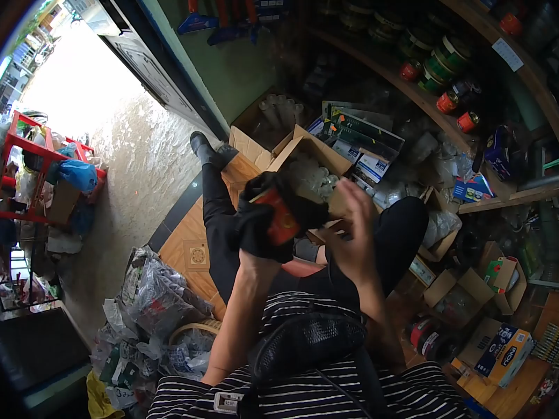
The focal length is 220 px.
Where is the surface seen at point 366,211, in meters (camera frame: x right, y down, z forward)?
(0.123, 0.003, 0.289)

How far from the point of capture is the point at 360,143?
0.696 m

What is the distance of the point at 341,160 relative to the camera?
70.9 centimetres

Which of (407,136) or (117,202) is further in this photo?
(117,202)

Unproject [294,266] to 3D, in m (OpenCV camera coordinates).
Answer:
(0.042, 0.158, 0.585)

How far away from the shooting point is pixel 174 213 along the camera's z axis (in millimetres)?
1076

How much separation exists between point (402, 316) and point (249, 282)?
1.104 meters

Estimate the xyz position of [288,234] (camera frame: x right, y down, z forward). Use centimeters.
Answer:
(1.1, 3.2, 27.2)

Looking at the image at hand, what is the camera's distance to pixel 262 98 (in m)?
0.900

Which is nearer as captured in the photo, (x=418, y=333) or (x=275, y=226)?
(x=275, y=226)

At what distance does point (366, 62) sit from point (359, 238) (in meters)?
0.585

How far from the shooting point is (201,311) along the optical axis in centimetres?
93.6

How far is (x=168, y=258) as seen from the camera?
1.050 m

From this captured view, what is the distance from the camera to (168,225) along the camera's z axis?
1071 mm

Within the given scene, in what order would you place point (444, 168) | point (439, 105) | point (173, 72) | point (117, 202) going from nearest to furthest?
point (439, 105) < point (173, 72) < point (444, 168) < point (117, 202)

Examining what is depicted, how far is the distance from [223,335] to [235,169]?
3.065ft

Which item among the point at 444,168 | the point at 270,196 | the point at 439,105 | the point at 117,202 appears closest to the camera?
the point at 270,196

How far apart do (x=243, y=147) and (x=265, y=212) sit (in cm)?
73.6

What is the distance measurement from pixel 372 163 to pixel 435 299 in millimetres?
716

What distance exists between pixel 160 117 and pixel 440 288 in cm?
193.4

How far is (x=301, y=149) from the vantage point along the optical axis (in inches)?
33.60

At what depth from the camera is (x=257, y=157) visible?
90.6cm
